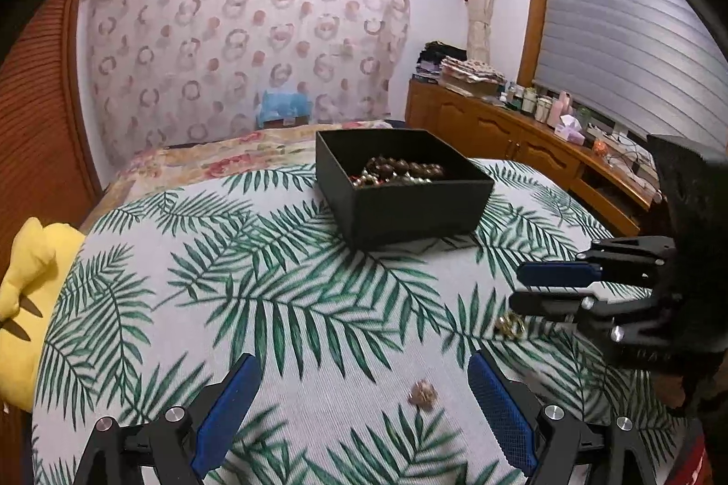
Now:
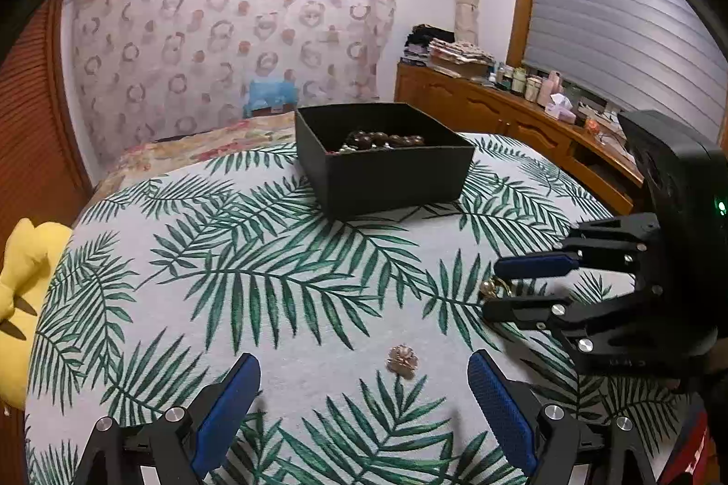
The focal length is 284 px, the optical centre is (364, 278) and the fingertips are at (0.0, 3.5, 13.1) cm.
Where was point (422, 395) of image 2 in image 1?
[440, 426]
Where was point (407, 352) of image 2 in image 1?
[428, 388]
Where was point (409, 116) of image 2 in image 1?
[429, 143]
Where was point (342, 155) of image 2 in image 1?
[368, 186]
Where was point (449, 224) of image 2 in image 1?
[466, 257]
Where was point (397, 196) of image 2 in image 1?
[417, 228]
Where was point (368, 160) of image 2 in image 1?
[393, 193]
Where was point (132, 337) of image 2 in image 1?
[150, 359]
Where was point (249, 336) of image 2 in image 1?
[273, 367]
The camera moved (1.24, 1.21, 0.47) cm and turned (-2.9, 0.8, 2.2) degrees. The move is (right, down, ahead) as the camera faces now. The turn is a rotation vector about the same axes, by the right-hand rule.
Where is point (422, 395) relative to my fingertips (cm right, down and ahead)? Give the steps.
In image 1: (440, 426)
Lens distortion: too large to triangulate
Depth by eye: about 13.3 cm
Right of the camera: about 2.9 cm
Down from the camera: about 5.9 cm
From the fingertips = (right, down, depth) - fingertips = (2.9, 5.9, 13.3) - (0.0, 3.5, 13.1) = (2.9, 2.4, 0.2) cm
Between the fingers? no
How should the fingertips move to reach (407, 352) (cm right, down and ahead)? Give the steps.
In image 1: (428, 388)
Lens distortion: too large to triangulate
Depth by eye: about 13.6 cm
Right of the camera: about 2.1 cm
Down from the camera: about 3.7 cm
From the fingertips = (right, down, depth) - fingertips = (2.1, 3.7, 13.6) - (0.0, 3.5, 13.1) = (2.1, 0.2, 0.5) cm
Between the fingers? maybe
